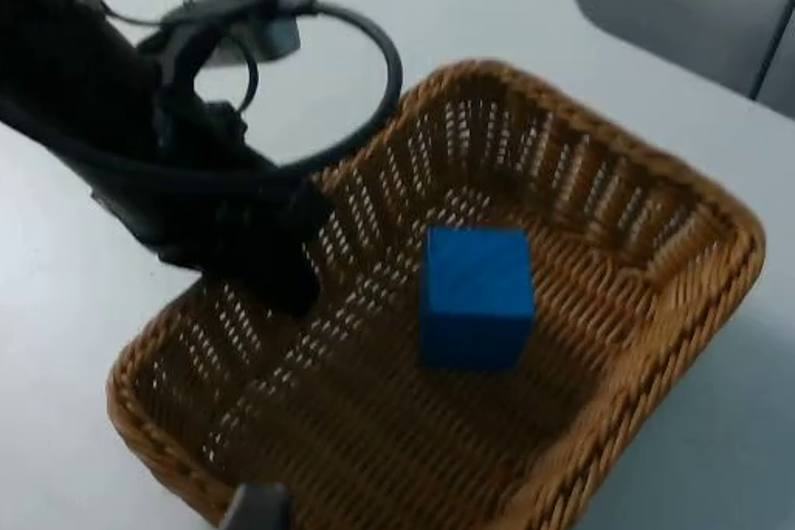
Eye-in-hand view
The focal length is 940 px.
Horizontally in the photo, is the path from the cube at (x=478, y=295) to the basket at (x=157, y=434) to the right or to the left?
=> left
Looking at the frame, which way is the cube at (x=478, y=295) from the basket at (x=157, y=434), up or down?
=> up
Does the cube at (x=478, y=295) measure less than 5.2 inches in width?
=> yes
